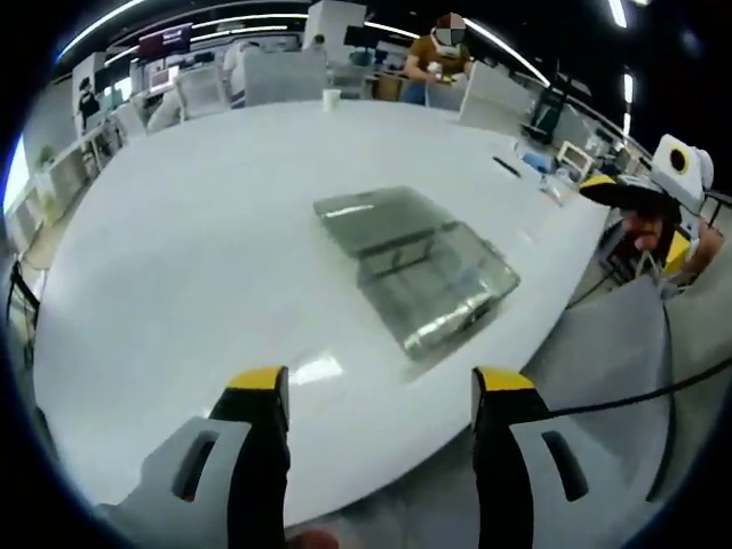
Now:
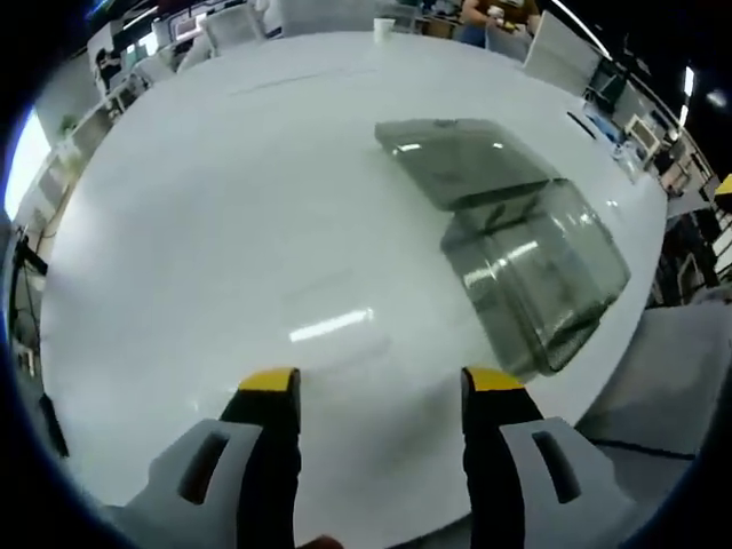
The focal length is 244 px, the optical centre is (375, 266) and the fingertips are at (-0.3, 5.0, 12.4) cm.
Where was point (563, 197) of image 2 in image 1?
[457, 236]
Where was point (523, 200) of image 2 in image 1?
[419, 244]
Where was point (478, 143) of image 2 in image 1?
[389, 207]
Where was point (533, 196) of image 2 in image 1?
[427, 240]
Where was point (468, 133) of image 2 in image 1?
[382, 200]
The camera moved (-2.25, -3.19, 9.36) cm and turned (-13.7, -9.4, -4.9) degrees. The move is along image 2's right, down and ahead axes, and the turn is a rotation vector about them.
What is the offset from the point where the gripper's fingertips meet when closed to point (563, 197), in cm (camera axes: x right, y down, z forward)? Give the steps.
In image 1: (457, 236)
Lens distortion: too large to triangulate
Estimated depth ≈ 18.6 cm
Right of the camera ≈ 19.0 cm
Down from the camera ≈ -7.0 cm
From the fingertips = (right, down, depth) - fingertips = (19.0, -7.0, 18.6) - (-0.3, 5.0, 12.4) = (19.3, -12.0, 6.2) cm
Between the fingers? no
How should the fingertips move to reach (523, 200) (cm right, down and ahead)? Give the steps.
In image 1: (419, 244)
Lens distortion: too large to triangulate
Estimated depth ≈ 17.5 cm
Right of the camera ≈ 12.6 cm
Down from the camera ≈ -5.6 cm
From the fingertips = (right, down, depth) - fingertips = (12.6, -5.6, 17.5) - (-0.3, 5.0, 12.4) = (12.9, -10.6, 5.1) cm
Between the fingers? no
